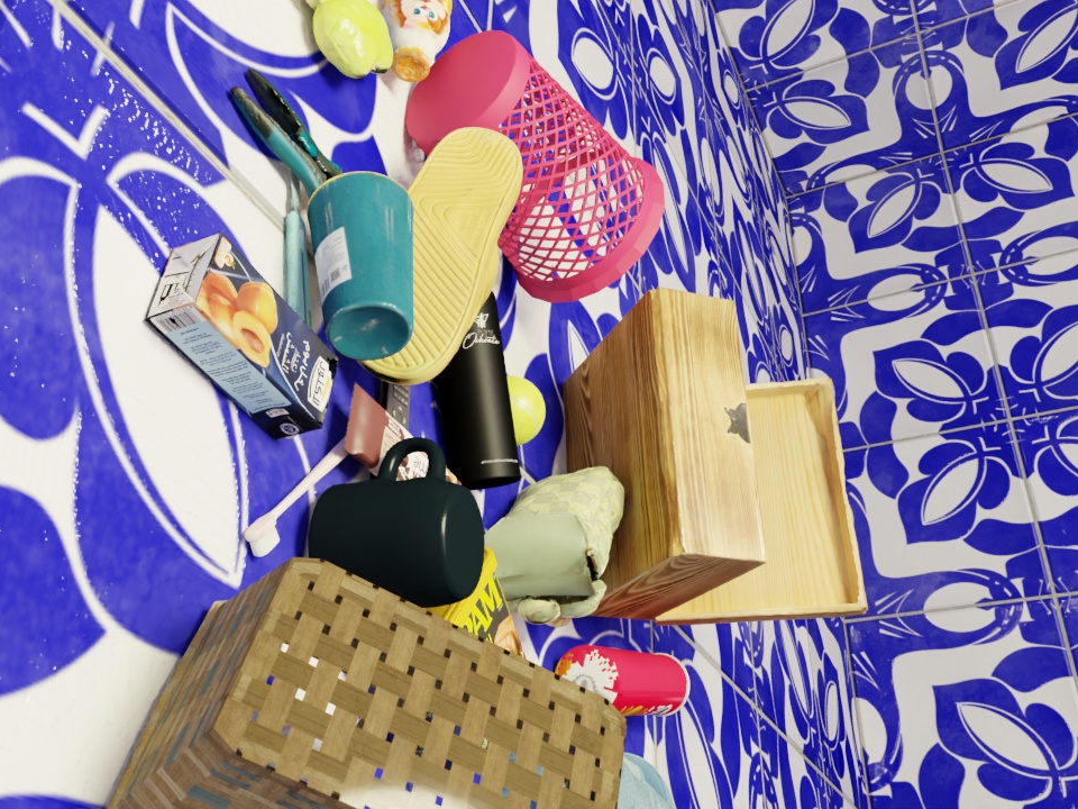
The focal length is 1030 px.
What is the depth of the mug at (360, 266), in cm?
72.1
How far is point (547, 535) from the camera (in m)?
0.89
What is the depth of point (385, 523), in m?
0.66
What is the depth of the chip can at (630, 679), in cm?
107.0
